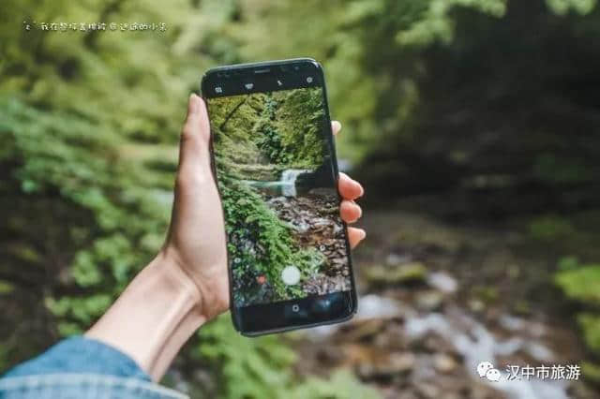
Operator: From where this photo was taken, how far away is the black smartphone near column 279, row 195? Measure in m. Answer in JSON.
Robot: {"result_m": 0.54}
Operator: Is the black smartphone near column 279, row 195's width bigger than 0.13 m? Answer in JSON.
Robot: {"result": false}
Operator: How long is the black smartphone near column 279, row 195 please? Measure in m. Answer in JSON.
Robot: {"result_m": 0.14}
